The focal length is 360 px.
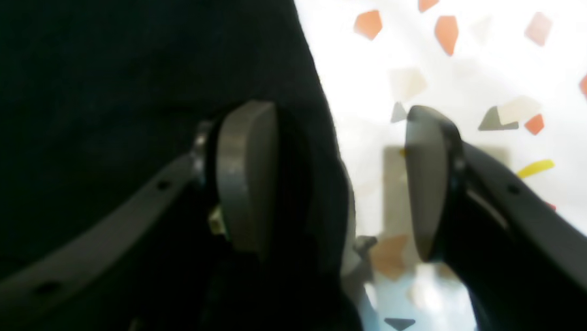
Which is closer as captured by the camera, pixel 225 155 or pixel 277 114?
pixel 225 155

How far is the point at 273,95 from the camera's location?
0.350ft

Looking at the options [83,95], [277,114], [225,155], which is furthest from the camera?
[83,95]

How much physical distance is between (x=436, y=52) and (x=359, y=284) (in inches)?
3.10

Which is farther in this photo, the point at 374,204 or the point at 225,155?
the point at 374,204

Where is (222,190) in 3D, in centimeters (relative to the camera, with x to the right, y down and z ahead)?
(-1.5, 0.5, 8.2)

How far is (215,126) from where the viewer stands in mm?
88

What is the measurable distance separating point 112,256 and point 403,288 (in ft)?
0.289

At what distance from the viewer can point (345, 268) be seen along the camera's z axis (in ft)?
0.389

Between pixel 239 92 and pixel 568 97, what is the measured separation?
0.099m

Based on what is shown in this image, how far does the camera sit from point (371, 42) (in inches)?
4.28

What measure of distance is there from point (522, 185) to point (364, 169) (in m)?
0.048

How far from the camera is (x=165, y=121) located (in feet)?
0.389

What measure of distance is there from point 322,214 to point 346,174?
1.6cm

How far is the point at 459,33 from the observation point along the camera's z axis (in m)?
0.102

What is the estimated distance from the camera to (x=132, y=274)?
0.215 ft

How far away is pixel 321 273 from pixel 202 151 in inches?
1.93

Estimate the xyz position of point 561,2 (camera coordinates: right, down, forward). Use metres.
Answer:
(0.078, -0.048, 0.095)

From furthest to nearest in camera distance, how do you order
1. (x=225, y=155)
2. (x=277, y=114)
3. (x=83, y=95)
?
(x=83, y=95) → (x=277, y=114) → (x=225, y=155)

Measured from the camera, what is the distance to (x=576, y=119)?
9.8 cm

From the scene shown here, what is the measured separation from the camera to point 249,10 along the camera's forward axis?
106 millimetres

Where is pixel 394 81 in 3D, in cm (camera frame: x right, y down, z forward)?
(3.2, -2.6, 10.8)
